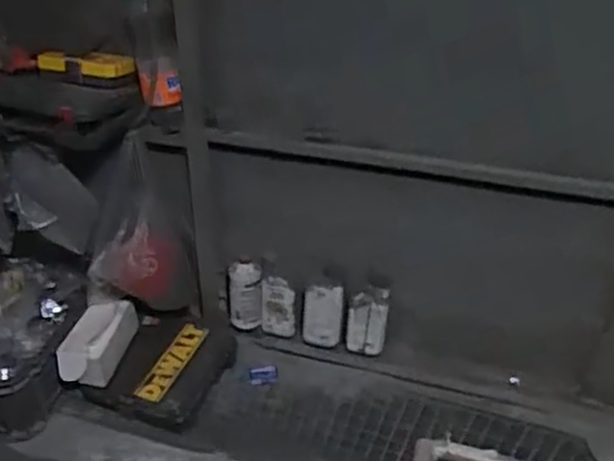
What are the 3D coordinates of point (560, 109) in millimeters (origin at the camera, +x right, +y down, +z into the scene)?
(568, -269, 1684)

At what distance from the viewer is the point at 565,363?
1.62 metres

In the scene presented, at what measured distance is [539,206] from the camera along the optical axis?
1.53 metres

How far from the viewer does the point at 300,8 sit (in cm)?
153.6

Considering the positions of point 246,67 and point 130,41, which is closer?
point 130,41

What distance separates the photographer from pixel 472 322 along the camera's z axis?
1.65m

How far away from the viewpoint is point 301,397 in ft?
5.46

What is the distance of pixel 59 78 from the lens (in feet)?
4.78

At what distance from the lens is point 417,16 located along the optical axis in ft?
5.14

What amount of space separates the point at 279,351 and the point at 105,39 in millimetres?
808

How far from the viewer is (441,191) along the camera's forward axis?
5.016 ft

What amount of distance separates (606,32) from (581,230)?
389mm

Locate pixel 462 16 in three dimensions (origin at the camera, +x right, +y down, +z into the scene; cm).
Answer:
(32.5, -44.7, 158.0)

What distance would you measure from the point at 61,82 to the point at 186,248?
45.7 cm

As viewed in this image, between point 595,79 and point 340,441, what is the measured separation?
0.94 metres

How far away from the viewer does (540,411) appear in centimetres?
164.2

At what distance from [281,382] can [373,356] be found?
22.5 centimetres

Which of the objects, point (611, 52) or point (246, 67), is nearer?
point (611, 52)

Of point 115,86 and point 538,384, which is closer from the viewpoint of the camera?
point 115,86

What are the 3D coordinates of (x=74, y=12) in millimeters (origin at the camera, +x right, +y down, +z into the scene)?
(-470, -438, 1458)

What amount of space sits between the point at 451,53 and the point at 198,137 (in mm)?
608
